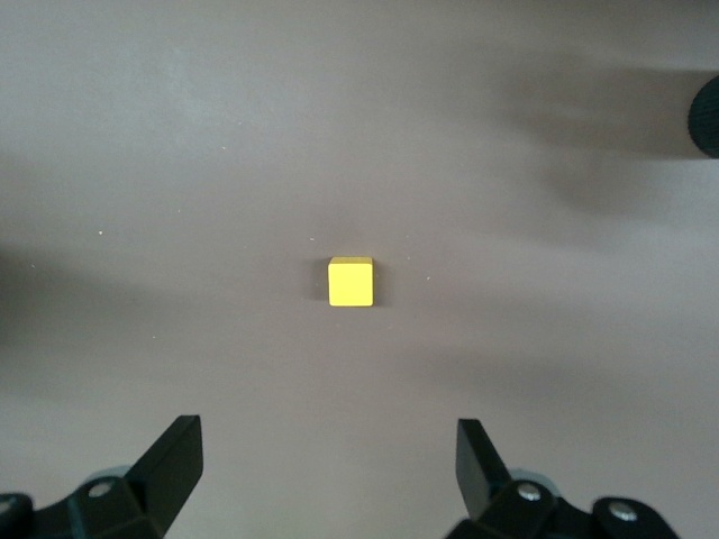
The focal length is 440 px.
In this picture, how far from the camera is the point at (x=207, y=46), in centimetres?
49 centimetres.
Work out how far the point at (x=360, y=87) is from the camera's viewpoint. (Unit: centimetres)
50 centimetres.
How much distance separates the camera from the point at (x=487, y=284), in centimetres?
54 centimetres.
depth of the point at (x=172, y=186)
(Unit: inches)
21 inches.
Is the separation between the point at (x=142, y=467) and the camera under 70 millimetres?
No.
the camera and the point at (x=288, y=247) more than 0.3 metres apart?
Yes.
